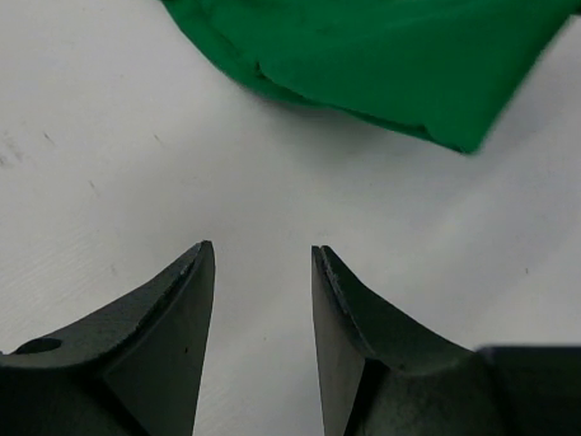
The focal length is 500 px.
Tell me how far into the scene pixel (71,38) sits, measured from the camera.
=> 418 mm
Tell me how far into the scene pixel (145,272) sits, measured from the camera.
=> 371 mm
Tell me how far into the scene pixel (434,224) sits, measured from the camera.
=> 420 mm
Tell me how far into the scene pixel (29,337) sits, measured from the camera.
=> 346 mm
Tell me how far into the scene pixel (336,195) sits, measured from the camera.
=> 414 mm
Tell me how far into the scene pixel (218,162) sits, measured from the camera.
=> 406 mm
